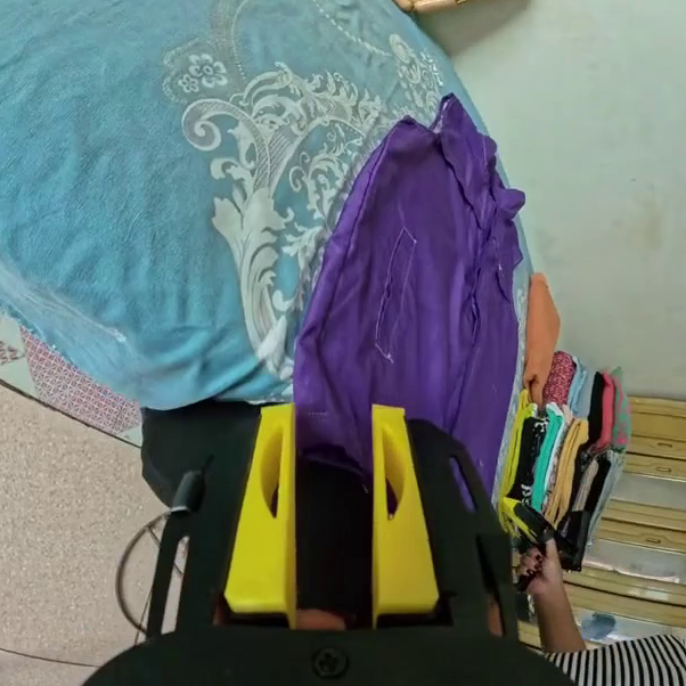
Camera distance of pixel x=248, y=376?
209 millimeters

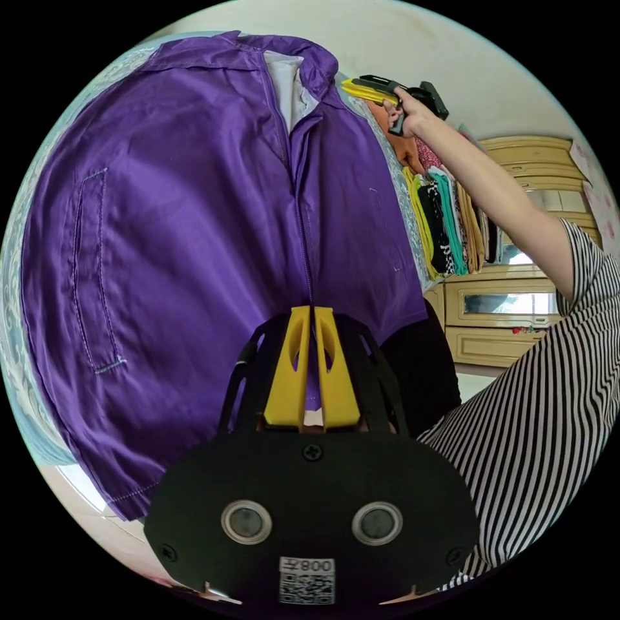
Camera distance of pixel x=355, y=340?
96 millimeters

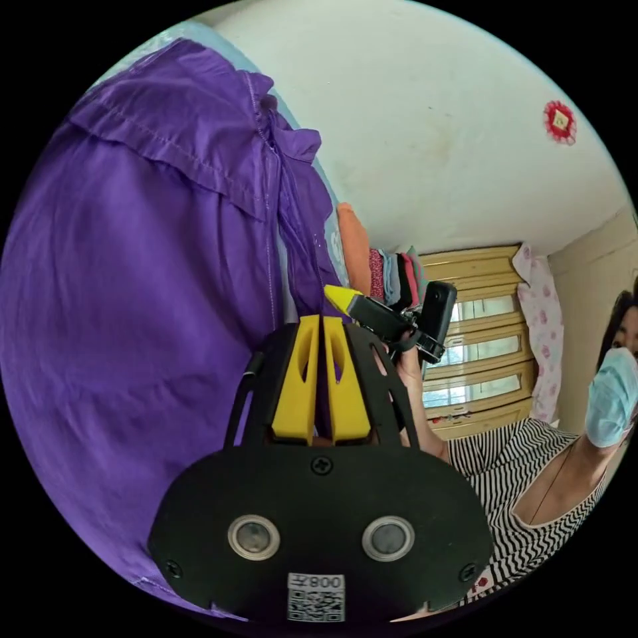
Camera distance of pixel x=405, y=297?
986 millimeters

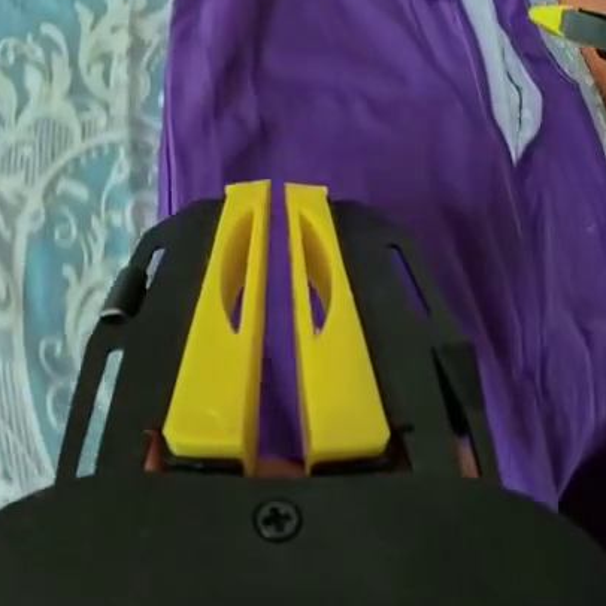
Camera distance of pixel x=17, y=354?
156 millimeters

